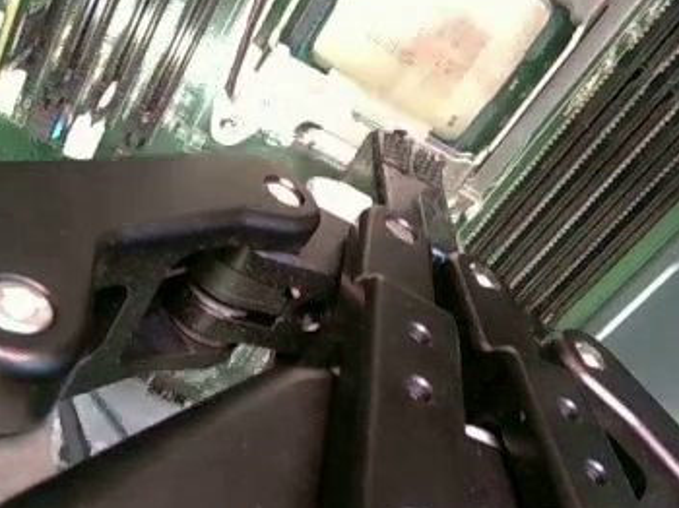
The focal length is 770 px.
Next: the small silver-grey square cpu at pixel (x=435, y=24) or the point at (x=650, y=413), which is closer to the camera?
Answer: The point at (x=650, y=413).
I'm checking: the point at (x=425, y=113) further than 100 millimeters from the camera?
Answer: Yes.
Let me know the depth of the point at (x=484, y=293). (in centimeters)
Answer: About 12.9 centimeters.
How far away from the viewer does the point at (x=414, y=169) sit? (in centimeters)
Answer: About 16.4 centimeters.
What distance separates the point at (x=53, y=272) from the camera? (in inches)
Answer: About 3.1 inches.
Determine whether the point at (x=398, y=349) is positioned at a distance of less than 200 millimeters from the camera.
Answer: Yes.
